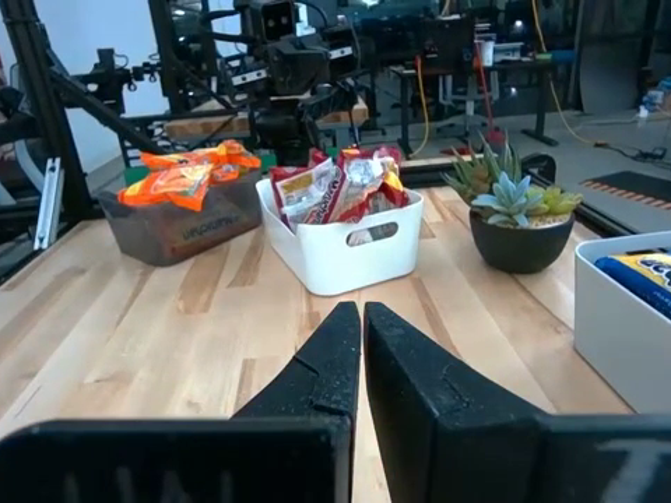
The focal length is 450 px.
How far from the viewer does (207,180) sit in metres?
0.54

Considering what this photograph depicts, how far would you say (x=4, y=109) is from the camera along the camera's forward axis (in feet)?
2.32

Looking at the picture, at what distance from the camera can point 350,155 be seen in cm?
45.1

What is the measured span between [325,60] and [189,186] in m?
0.21

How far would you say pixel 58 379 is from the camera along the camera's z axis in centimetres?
36.4

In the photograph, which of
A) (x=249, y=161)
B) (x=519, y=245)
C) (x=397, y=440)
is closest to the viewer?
(x=397, y=440)

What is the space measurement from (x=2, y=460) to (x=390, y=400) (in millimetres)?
61

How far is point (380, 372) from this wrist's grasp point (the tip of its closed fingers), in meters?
0.02

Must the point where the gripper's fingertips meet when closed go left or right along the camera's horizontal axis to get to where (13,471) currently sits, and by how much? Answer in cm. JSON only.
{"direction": "left", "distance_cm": 3.4}

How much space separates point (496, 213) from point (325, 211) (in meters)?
0.17

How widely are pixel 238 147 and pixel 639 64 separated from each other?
15.398ft

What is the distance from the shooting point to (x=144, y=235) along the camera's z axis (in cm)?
54.5

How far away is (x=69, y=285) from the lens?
20.56 inches

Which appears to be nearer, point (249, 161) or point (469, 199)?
point (469, 199)

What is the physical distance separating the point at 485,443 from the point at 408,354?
3.0 centimetres

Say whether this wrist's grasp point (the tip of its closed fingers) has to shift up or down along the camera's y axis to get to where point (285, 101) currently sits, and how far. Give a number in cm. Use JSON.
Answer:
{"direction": "up", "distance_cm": 24.7}

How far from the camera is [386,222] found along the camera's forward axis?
44.5cm

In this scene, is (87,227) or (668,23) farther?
(668,23)

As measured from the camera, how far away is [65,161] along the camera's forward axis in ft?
2.30

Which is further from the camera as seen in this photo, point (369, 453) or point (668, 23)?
point (668, 23)

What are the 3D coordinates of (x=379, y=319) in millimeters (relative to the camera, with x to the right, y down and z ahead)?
(9, 14, 94)

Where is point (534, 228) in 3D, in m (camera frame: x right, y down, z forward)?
(0.191, -0.022, 0.439)

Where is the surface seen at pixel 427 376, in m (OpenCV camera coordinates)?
(0.014, 0.019, 0.070)

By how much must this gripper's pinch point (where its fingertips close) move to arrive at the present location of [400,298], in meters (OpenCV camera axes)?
(0.053, 0.025, 0.326)

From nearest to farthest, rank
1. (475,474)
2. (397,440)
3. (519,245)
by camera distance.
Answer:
(475,474), (397,440), (519,245)

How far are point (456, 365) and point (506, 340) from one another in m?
0.31

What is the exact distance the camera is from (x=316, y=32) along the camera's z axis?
577 millimetres
